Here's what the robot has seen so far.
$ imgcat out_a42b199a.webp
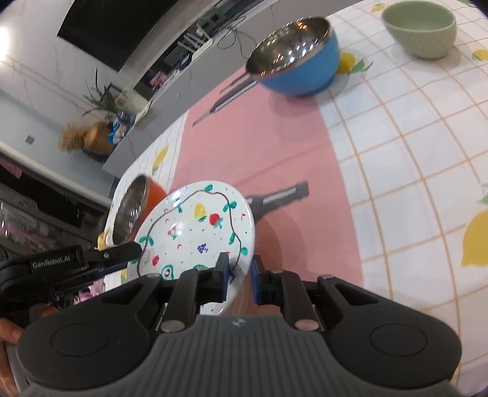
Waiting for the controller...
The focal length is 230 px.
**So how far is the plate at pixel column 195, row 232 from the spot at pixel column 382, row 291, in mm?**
The distance is about 154 mm.

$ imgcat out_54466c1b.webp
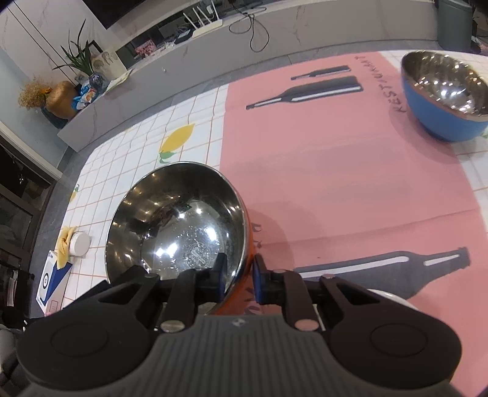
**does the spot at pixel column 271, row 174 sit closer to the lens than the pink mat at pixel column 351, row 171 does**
no

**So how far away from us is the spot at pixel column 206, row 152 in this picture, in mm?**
The depth is 300 mm.

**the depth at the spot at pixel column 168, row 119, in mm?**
The spot at pixel column 168, row 119 sits about 386 mm away.

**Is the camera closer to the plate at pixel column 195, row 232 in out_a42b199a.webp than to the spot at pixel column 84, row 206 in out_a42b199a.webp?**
yes

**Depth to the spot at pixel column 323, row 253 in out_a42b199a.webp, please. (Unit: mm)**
The depth is 172 mm.

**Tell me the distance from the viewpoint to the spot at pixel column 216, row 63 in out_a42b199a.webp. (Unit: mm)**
Approximately 1203 mm.

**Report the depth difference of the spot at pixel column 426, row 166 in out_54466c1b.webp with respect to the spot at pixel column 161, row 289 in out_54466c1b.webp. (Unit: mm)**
It's 87 mm farther away.

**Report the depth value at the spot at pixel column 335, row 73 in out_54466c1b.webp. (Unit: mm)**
It's about 280 mm away.

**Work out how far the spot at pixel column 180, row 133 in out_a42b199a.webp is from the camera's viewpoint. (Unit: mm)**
It's about 481 mm away.

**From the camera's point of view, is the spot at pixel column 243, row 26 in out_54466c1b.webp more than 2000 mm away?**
no

